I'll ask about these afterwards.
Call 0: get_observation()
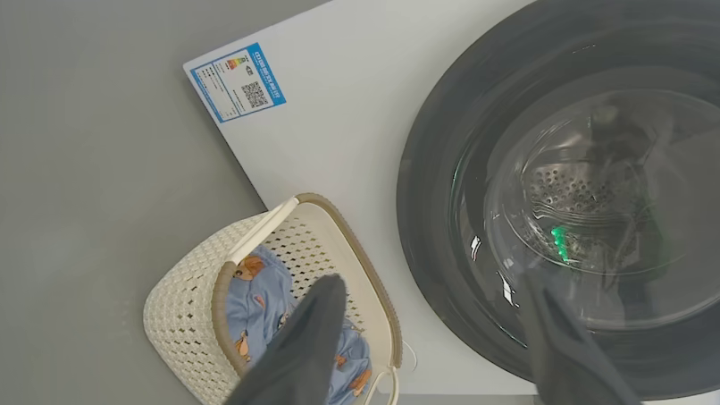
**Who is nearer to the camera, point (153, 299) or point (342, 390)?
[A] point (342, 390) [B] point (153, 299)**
B

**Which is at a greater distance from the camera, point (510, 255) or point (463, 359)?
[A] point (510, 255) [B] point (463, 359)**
B

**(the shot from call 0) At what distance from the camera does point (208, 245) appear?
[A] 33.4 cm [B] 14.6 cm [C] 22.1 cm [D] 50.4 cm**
D

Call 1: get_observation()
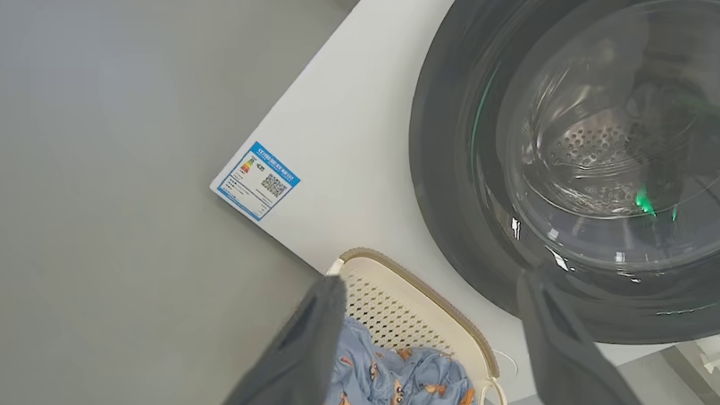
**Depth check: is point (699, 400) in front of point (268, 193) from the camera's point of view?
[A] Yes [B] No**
B

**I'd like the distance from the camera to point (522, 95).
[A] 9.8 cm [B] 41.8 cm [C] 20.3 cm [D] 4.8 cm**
B

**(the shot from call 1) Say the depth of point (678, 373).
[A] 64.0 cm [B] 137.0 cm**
B

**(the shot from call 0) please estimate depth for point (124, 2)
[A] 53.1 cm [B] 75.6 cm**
A

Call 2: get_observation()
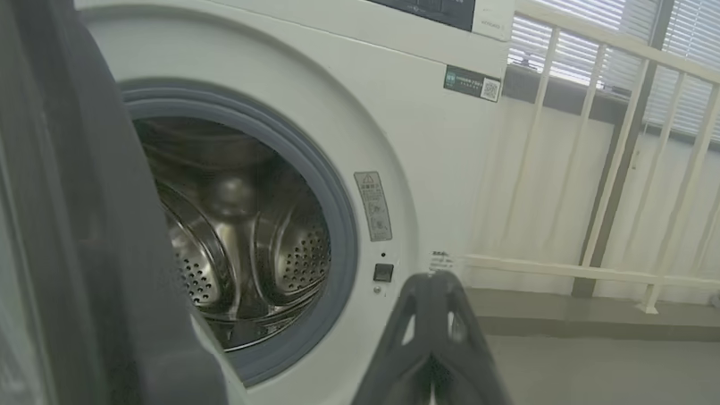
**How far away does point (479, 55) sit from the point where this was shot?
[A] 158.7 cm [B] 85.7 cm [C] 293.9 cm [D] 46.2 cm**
D

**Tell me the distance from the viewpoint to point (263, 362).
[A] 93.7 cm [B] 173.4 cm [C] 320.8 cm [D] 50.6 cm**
D

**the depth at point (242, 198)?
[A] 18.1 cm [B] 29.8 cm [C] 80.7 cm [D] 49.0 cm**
D

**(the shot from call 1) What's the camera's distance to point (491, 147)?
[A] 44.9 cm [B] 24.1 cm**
A

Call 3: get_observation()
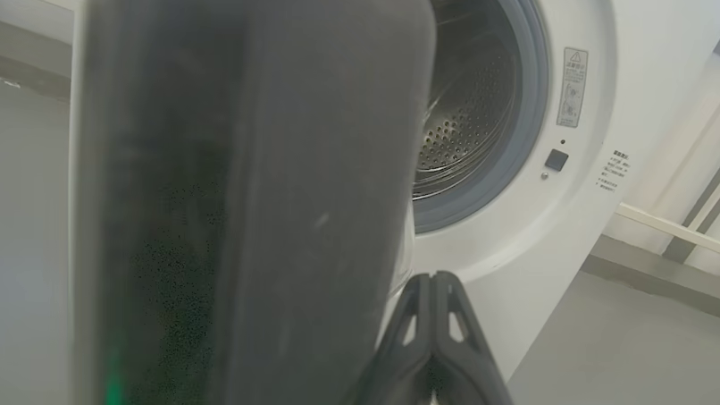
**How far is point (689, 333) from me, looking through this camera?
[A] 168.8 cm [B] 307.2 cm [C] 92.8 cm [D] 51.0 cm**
C

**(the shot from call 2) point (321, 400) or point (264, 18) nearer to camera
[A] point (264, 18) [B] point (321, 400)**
A

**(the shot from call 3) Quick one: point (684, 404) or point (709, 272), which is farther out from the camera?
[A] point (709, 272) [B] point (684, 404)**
A

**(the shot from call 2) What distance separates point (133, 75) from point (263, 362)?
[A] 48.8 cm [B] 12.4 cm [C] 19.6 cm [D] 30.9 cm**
D

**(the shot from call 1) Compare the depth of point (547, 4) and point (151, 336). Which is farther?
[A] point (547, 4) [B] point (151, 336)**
B

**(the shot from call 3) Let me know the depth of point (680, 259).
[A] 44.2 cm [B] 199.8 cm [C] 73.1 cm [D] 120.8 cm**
D

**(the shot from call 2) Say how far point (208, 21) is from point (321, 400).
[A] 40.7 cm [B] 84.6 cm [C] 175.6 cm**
A

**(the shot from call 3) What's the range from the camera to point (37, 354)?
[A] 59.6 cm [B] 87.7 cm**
A

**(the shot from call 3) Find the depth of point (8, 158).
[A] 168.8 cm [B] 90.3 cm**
B

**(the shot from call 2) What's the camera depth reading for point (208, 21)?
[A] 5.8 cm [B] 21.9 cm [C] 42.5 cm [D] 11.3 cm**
C

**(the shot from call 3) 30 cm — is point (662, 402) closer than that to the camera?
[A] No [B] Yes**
A

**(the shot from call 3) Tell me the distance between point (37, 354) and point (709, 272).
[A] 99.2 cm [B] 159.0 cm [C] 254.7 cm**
B

